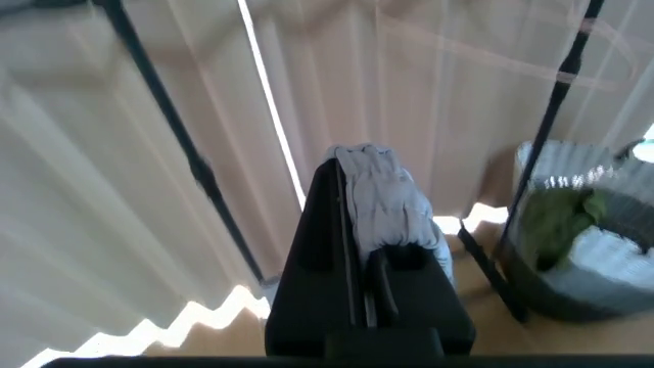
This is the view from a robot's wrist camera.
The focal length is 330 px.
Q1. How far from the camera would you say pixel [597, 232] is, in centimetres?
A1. 74.4 centimetres

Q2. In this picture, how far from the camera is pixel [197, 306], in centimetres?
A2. 120.1 centimetres

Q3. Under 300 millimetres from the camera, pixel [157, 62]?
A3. no

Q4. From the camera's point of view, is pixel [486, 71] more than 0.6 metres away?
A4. yes

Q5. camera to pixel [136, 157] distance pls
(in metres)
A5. 0.717 metres

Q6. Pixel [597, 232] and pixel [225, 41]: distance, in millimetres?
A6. 888 millimetres

